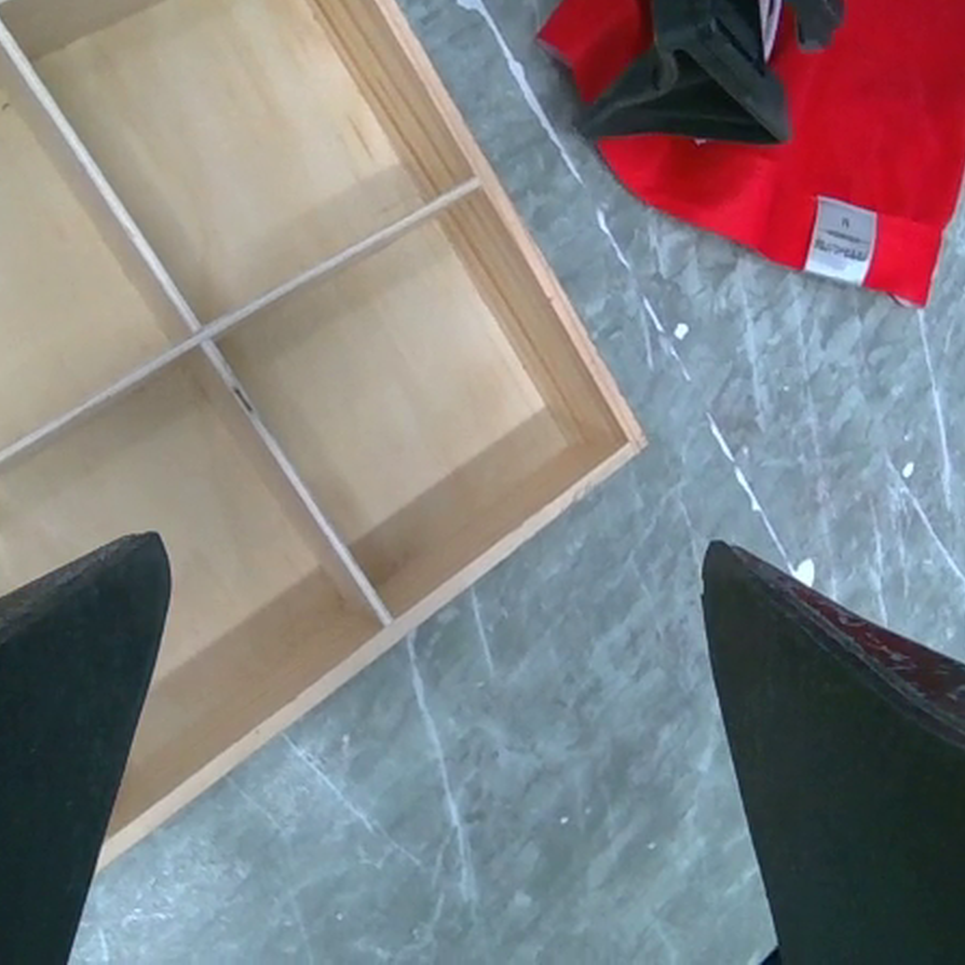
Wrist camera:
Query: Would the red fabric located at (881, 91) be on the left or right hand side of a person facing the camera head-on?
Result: Left.
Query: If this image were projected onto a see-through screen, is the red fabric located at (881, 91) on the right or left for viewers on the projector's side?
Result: Right.
